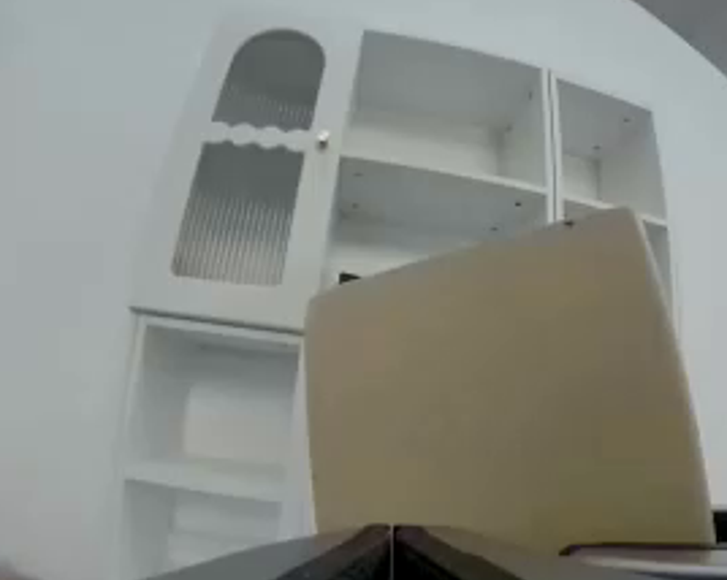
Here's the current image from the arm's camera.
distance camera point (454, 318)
6.4 in.
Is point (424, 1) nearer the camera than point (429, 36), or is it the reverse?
Point (429, 36).
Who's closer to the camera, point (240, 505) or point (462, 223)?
Point (240, 505).
